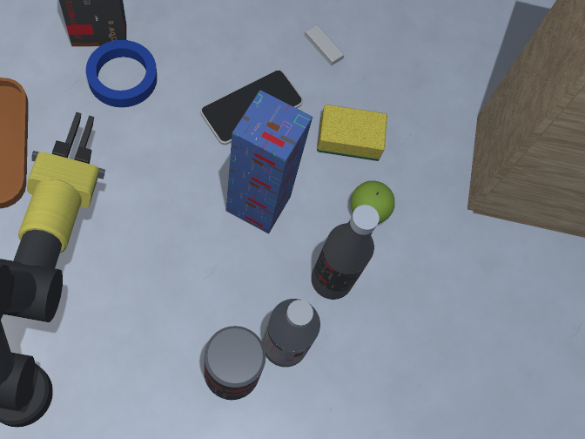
distance from camera to the block at pixel (324, 44)? ~117.5 cm
Tell me the distance from the viewpoint to the phone at pixel (240, 98). ~112.5 cm
Out of the sponge at pixel (352, 132) and the can at pixel (233, 362), which one is the farther away? The sponge
Distance, the can at pixel (233, 362) to the phone at pixel (240, 98)? ~43.9 cm
How far is the spot at (283, 285) from me, looking through this camera? ~102.9 cm
Estimate the distance from the camera to the spot at (261, 317). ~100.8 cm
